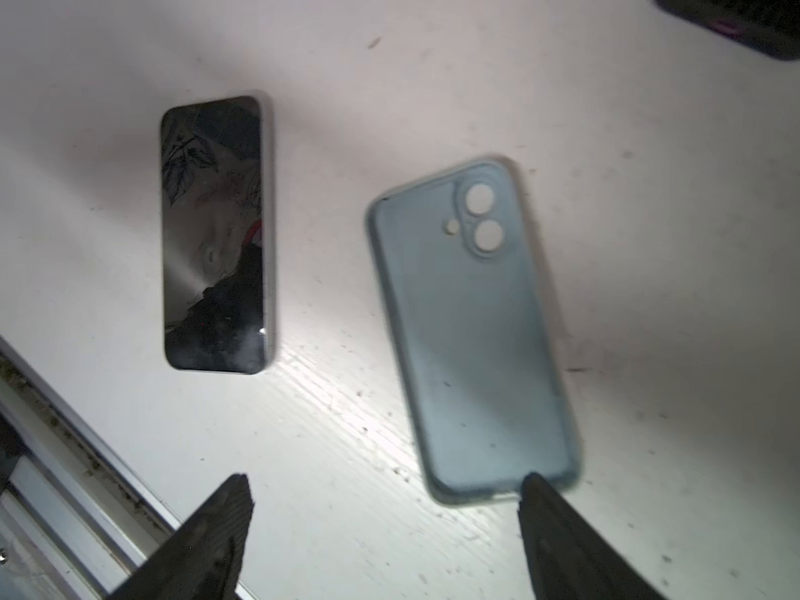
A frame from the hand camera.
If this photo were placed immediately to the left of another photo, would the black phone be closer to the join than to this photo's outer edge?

no

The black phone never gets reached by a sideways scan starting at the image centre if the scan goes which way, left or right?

right

